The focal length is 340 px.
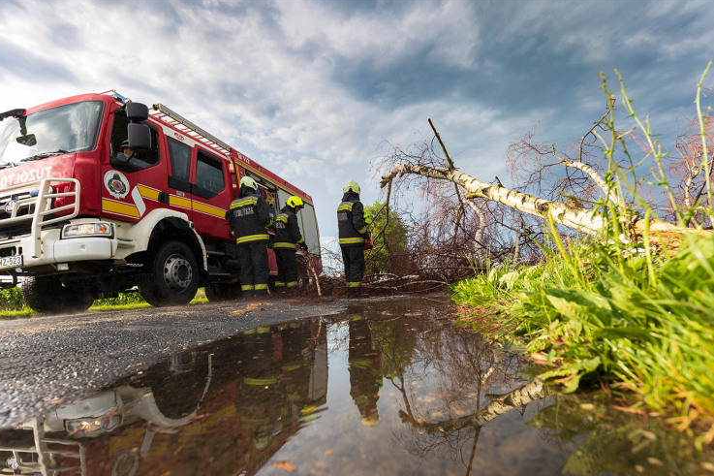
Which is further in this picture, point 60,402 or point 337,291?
point 337,291

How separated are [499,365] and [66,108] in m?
5.96

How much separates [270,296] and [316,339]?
5323 mm

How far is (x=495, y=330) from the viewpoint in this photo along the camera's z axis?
2.03 meters

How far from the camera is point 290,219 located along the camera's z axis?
725 centimetres

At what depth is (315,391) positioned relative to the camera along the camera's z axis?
123cm

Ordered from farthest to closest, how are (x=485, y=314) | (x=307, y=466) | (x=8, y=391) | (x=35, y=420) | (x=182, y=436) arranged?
(x=485, y=314), (x=8, y=391), (x=35, y=420), (x=182, y=436), (x=307, y=466)

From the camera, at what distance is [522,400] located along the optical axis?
0.99 m

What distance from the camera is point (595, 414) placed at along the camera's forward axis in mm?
840

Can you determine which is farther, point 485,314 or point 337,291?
point 337,291

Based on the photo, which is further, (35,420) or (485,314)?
(485,314)

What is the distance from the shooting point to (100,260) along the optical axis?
4.25 metres

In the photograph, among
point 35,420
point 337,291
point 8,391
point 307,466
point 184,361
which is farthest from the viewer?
point 337,291

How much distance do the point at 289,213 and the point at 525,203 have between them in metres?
4.81

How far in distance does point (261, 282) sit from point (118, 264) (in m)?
2.37

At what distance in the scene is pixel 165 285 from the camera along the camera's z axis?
16.0 ft

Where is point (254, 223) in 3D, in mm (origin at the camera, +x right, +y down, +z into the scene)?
(-1857, -261, 6100)

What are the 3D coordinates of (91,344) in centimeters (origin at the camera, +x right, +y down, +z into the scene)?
(-169, 68, 214)

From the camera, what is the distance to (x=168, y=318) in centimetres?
328

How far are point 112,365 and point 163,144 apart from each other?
14.7 feet

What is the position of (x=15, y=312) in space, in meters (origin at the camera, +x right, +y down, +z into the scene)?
(-8.84, 1.93, 8.70)

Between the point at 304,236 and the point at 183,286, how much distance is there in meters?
4.89

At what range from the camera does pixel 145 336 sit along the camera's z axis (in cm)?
239
